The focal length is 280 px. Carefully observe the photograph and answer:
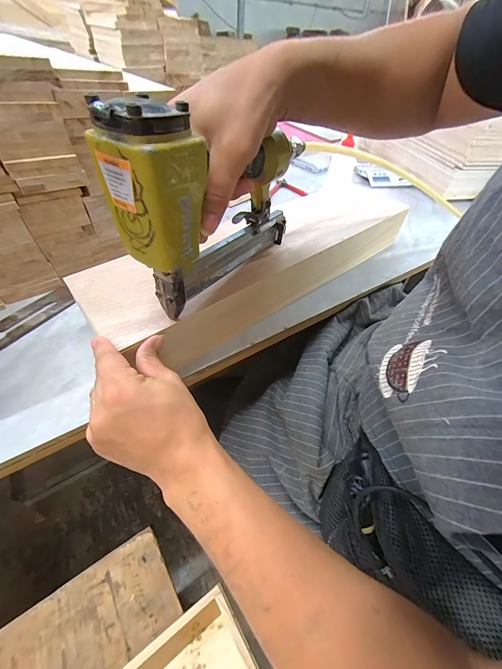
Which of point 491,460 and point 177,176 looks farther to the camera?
point 177,176

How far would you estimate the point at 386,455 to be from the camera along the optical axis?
0.306m

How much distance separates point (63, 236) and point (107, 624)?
515mm

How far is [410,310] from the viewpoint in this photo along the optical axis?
300mm

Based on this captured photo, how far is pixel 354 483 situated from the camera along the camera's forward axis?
11.51 inches

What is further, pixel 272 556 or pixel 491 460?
pixel 272 556

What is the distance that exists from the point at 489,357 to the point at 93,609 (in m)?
0.533

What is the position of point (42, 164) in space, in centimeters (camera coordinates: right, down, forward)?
(-23.7, -19.4, 31.6)

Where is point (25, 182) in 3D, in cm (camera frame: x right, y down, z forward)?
(-25.6, -17.3, 31.5)

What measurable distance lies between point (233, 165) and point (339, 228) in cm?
28.6

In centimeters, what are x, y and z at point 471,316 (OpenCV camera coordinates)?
(16.1, -1.3, 20.2)

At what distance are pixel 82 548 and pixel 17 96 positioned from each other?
967mm

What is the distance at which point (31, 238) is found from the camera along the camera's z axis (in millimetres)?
356

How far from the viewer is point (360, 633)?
0.148 m

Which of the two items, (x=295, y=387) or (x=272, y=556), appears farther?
(x=295, y=387)

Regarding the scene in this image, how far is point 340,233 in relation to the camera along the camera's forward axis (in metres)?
0.434

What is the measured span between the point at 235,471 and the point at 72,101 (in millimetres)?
423

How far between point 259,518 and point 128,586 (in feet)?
1.126

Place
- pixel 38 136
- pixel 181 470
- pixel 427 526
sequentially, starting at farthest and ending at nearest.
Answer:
pixel 38 136 > pixel 427 526 > pixel 181 470

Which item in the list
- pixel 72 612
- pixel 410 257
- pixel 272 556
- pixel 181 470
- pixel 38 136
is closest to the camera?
pixel 272 556

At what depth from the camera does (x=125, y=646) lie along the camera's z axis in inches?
13.56

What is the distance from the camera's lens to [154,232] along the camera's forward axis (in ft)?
0.627

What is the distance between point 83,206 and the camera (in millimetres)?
381
